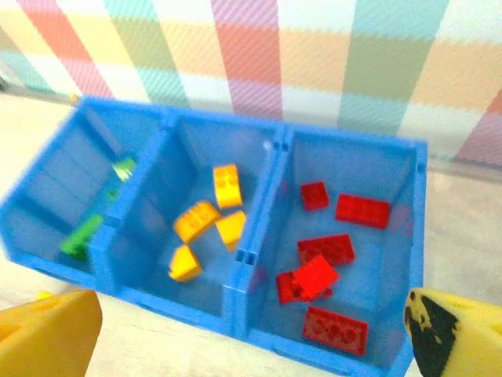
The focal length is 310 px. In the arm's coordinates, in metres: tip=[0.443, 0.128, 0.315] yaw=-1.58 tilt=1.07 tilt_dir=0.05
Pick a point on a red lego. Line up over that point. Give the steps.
Red lego: at (342, 333)
Spot straight below the gripper: (280, 374)
Offset right in the picture: about 0.068 m
Offset up in the picture: about 0.036 m
Picture right, in the arm's axes = (cos(yaw), sin(yaw)) = (cos(-1.58), sin(-1.58)) = (-0.009, -1.000)
Picture up, in the arm's axes = (-sin(yaw), cos(yaw)) = (1.000, -0.009)
Move = offset right * picture right + offset up * picture up = 0.068 * (-0.009, -1.000) + 0.036 * (1.000, -0.009) = (0.035, -0.068) m
Goal = tip + move = (0.443, 0.128) + (0.035, -0.068) = (0.478, 0.060) m
Length of the move = sqrt(0.035^2 + (-0.068)^2) = 0.076 m
Lined up before moving (within 0.02 m)? 0.076 >= 0.02, so no
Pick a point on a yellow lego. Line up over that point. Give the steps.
Yellow lego: at (225, 176)
Spot straight below the gripper: (280, 374)
Offset right in the picture: about -0.060 m
Offset up in the picture: about 0.232 m
Picture right, in the arm's axes = (cos(yaw), sin(yaw)) = (cos(-1.58), sin(-1.58)) = (-0.009, -1.000)
Picture up, in the arm's axes = (-sin(yaw), cos(yaw)) = (1.000, -0.009)
Move = offset right * picture right + offset up * picture up = -0.060 * (-0.009, -1.000) + 0.232 * (1.000, -0.009) = (0.233, 0.058) m
Goal = tip + move = (0.443, 0.128) + (0.233, 0.058) = (0.676, 0.186) m
Length of the move = sqrt(0.233^2 + 0.058^2) = 0.240 m
Lined up before moving (within 0.02 m)? 0.240 >= 0.02, so no
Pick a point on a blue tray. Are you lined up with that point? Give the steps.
Blue tray: at (176, 144)
Spot straight below the gripper: (280, 374)
Offset right in the picture: about -0.118 m
Offset up in the picture: about 0.256 m
Picture right, in the arm's axes = (cos(yaw), sin(yaw)) = (cos(-1.58), sin(-1.58)) = (-0.009, -1.000)
Picture up, in the arm's axes = (-sin(yaw), cos(yaw)) = (1.000, -0.009)
Move = offset right * picture right + offset up * picture up = -0.118 * (-0.009, -1.000) + 0.256 * (1.000, -0.009) = (0.257, 0.116) m
Goal = tip + move = (0.443, 0.128) + (0.257, 0.116) = (0.700, 0.244) m
Length of the move = sqrt(0.257^2 + 0.116^2) = 0.282 m
Lined up (within 0.02 m)? 0.282 >= 0.02, so no
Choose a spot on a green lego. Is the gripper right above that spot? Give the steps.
Green lego: at (74, 247)
Spot straight below the gripper: (280, 374)
Offset right in the picture: about -0.264 m
Offset up in the picture: about 0.145 m
Picture right, in the arm's axes = (cos(yaw), sin(yaw)) = (cos(-1.58), sin(-1.58)) = (-0.009, -1.000)
Picture up, in the arm's axes = (-sin(yaw), cos(yaw)) = (1.000, -0.009)
Move = offset right * picture right + offset up * picture up = -0.264 * (-0.009, -1.000) + 0.145 * (1.000, -0.009) = (0.147, 0.263) m
Goal = tip + move = (0.443, 0.128) + (0.147, 0.263) = (0.590, 0.391) m
Length of the move = sqrt(0.147^2 + 0.263^2) = 0.301 m
Lined up (within 0.02 m)? 0.301 >= 0.02, so no
